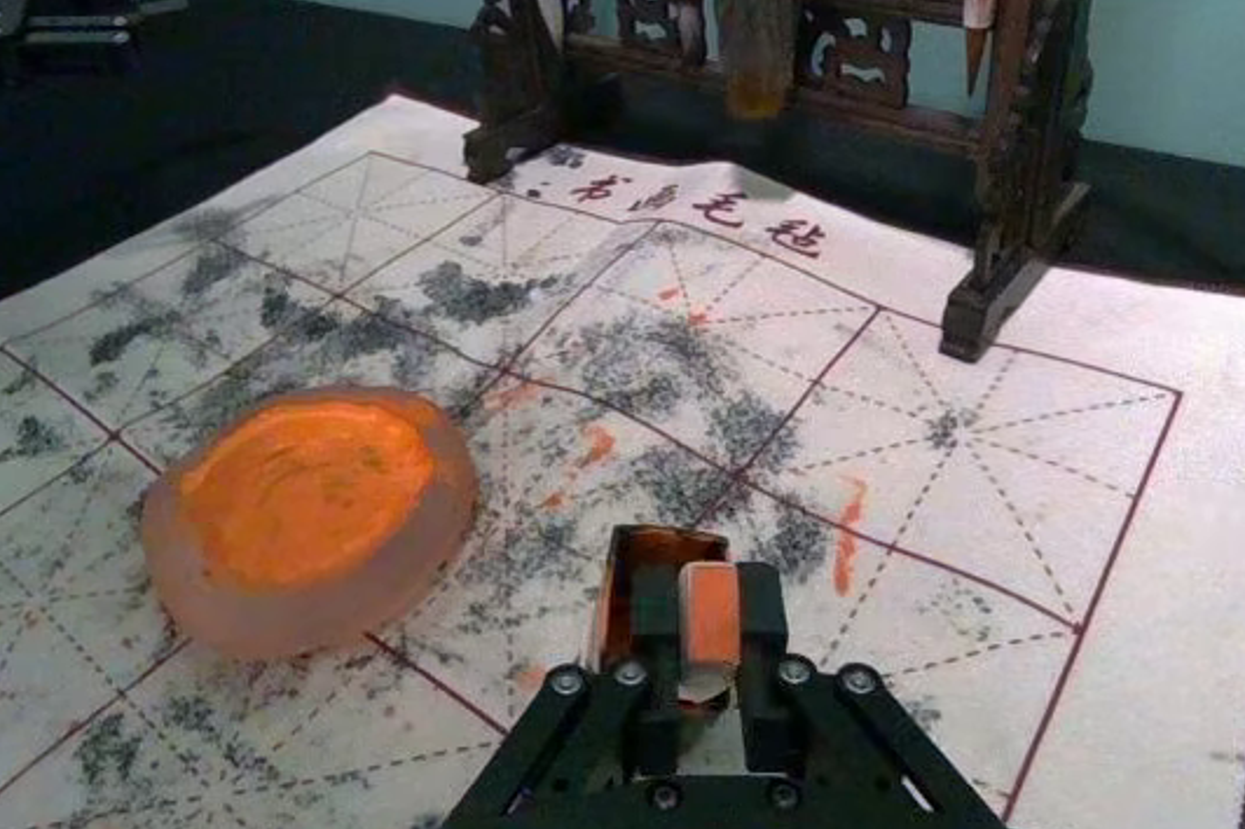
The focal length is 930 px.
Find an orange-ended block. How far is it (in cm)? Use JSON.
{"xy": [705, 584], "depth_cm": 15.1}
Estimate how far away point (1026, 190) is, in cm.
30.1
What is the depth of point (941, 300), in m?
0.34
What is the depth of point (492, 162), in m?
0.45
